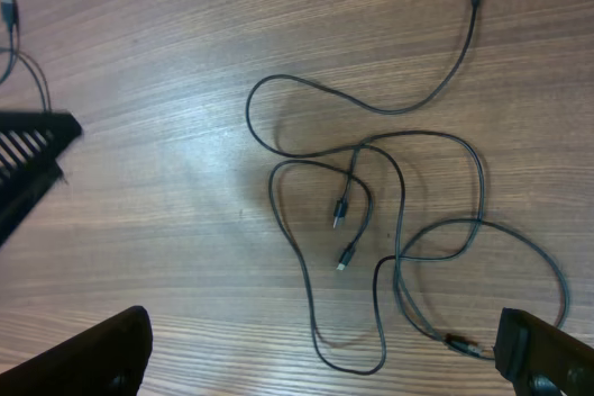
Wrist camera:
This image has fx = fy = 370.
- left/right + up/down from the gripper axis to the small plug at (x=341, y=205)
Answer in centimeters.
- It's 1 cm right and 10 cm down.
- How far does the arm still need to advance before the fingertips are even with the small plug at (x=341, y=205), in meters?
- Estimated 0.27 m.
